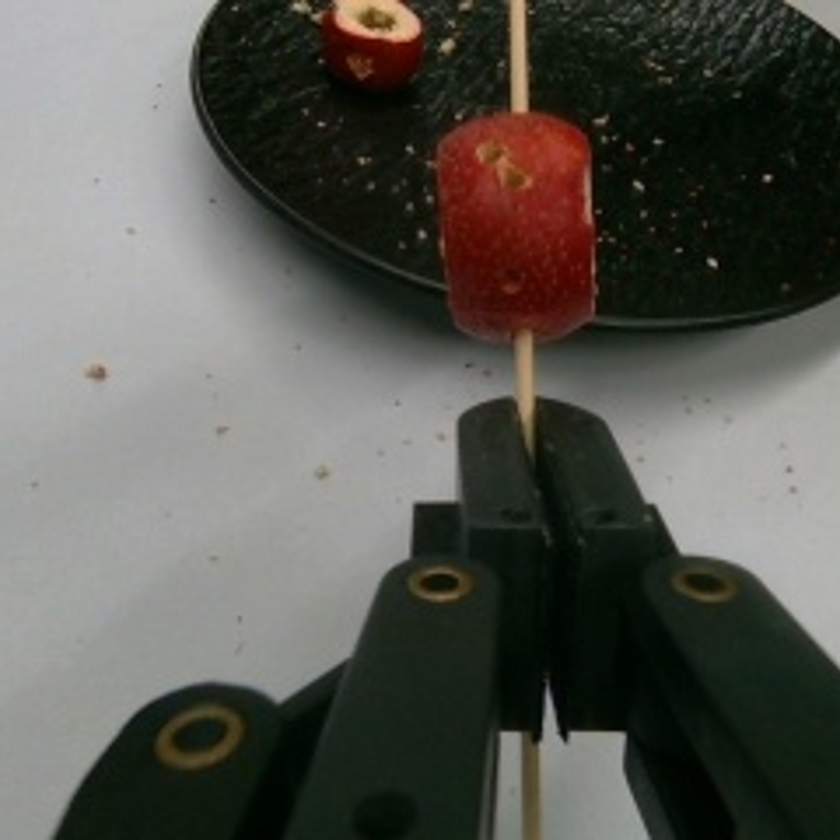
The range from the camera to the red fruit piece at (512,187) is ten centimetres.
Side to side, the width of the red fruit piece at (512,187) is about two centimetres.
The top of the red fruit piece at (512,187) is eight centimetres above the work surface.
